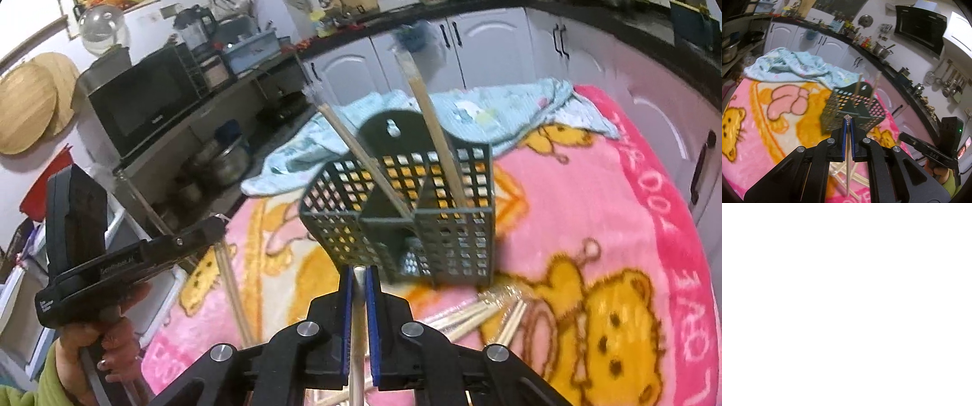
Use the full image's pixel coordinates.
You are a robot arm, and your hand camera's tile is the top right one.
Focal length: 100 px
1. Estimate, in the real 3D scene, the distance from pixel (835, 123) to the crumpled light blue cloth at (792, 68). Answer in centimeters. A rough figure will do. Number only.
30
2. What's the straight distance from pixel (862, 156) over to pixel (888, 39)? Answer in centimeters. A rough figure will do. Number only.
189
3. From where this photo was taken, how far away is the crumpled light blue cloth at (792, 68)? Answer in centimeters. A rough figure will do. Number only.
35
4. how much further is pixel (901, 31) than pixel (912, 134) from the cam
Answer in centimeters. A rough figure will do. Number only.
53
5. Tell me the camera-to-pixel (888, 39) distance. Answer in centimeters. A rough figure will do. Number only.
139
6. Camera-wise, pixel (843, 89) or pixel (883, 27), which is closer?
pixel (843, 89)
